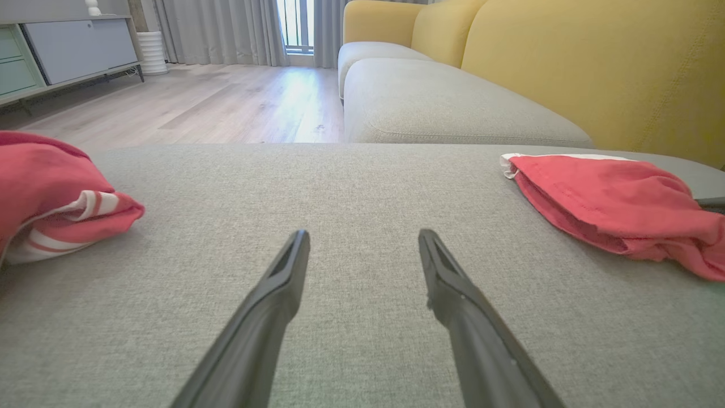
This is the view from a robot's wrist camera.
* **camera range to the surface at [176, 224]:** 8.6 inches
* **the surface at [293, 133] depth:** 58.5 inches
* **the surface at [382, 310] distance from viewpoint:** 6.5 inches
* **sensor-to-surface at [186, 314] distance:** 6.2 inches
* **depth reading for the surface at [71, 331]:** 5.7 inches
